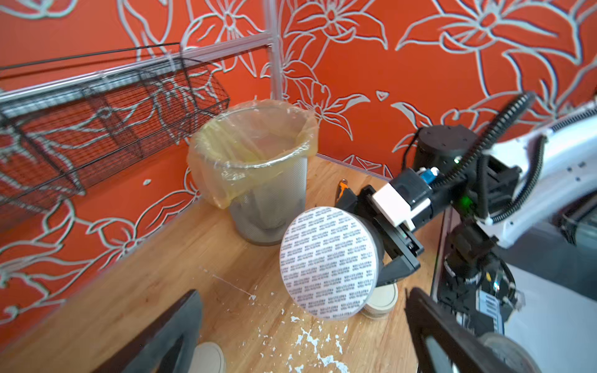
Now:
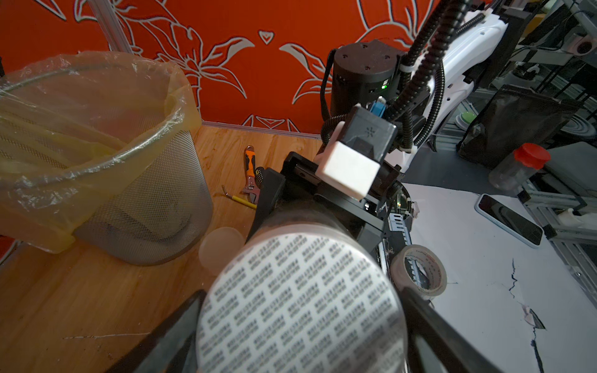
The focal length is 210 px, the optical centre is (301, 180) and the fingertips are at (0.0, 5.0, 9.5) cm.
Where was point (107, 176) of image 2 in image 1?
[260, 172]
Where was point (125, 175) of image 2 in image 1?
[268, 174]
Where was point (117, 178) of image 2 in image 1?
[264, 174]
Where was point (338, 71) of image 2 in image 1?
[419, 143]
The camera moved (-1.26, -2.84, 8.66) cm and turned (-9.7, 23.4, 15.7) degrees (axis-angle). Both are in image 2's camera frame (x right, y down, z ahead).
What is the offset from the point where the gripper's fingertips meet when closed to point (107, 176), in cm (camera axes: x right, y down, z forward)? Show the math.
In image 1: (260, 172)
Lens distortion: small
Corrected for the turn = (260, 172) rotated by (9.7, -23.4, -15.7) degrees = (150, 158)
Disparity in x = 150 - 107 = 43 px
Pixels from centre = 150 - 301 = -151 px
Depth = (focal length * move right - pixels from centre * move ahead) / disparity = (210 * (-1.26) - (-151) * 8.66) / 43 = (-264.6 - (-1307.66)) / 43 = 1043.06 / 43 = 24.3 cm
Right of the camera ~ -22.7 cm
Down from the camera ~ -0.4 cm
Offset = (right, down, depth) - fingertips = (-22.7, -0.4, 24.3) - (0.0, 5.0, 9.5) = (-22.7, -5.4, 14.8) cm
Would closing now pinch that exact spot? no
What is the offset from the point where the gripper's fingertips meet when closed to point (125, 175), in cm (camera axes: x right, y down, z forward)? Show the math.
In image 1: (268, 174)
Lens distortion: small
Corrected for the turn = (268, 174) rotated by (9.7, -23.4, -15.7) degrees = (162, 158)
Disparity in x = 162 - 125 = 37 px
Pixels from centre = 162 - 301 = -139 px
Depth = (focal length * move right - pixels from centre * move ahead) / disparity = (210 * (-1.26) - (-139) * 8.66) / 37 = (-264.6 - (-1203.74)) / 37 = 939.14 / 37 = 25.4 cm
Right of the camera ~ -21.5 cm
Down from the camera ~ -0.6 cm
Offset = (right, down, depth) - fingertips = (-21.5, -0.6, 25.4) - (0.0, 5.0, 9.5) = (-21.5, -5.6, 15.9) cm
Would closing now pinch that exact spot? no
